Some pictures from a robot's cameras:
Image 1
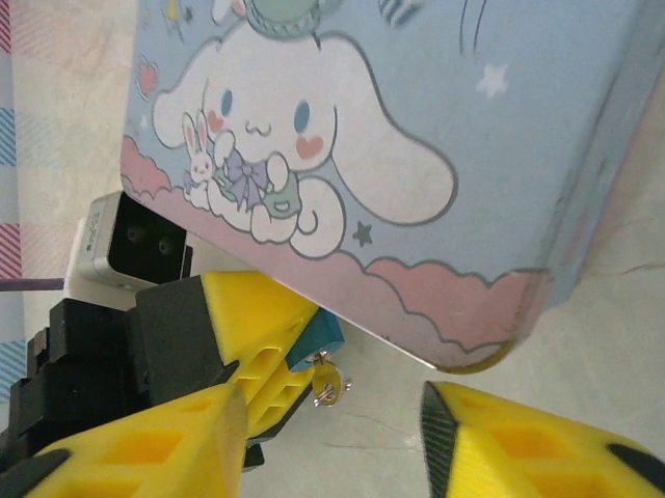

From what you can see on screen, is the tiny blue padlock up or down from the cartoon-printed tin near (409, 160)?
down

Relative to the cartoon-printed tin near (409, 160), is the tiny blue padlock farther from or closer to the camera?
farther

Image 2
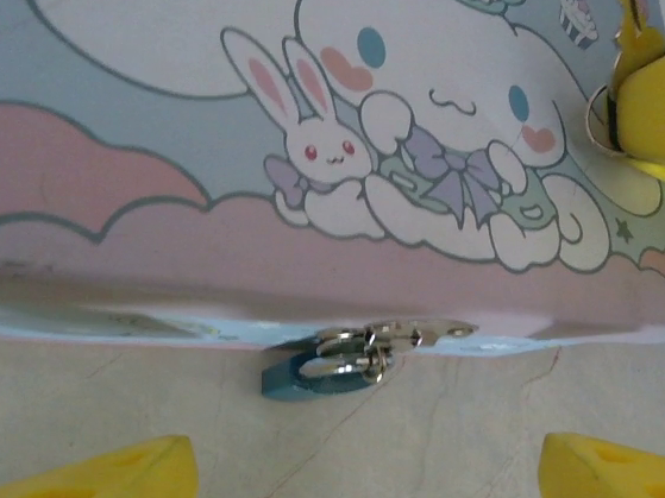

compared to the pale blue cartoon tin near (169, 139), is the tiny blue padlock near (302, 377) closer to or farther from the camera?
farther

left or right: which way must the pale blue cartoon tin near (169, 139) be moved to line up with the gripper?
right

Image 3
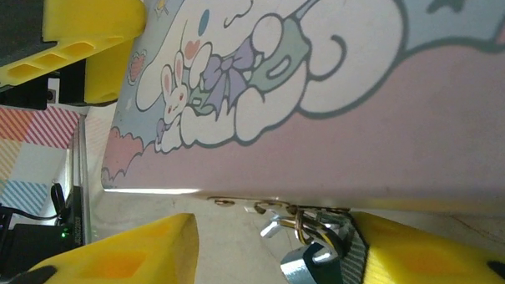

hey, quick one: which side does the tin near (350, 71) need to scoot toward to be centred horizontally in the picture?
left

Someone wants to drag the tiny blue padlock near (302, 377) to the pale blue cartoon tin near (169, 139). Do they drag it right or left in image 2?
left

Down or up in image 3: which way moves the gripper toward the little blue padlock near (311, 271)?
down

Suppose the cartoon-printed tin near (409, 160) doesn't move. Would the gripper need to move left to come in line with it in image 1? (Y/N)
N

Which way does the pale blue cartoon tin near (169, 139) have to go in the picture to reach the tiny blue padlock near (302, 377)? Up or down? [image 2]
down

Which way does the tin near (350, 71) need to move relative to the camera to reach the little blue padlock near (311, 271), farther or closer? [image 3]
farther

